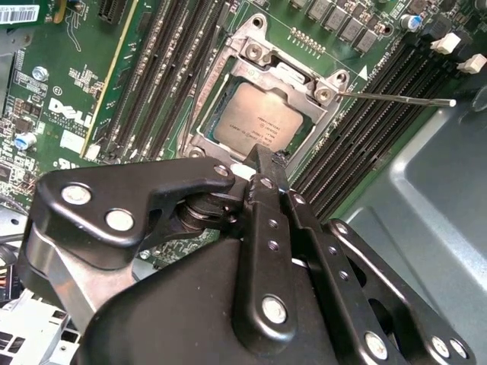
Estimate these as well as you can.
Question: I'm about to grab the chip at 256,115. How wide is it? Roughly is fine. Tell me briefly.
Answer: Maybe 4 cm.

Question: How far does the chip at 256,115 lie from the point of view of this shot? Roughly is fine. Tell me briefly.
Answer: 17 cm from the camera.

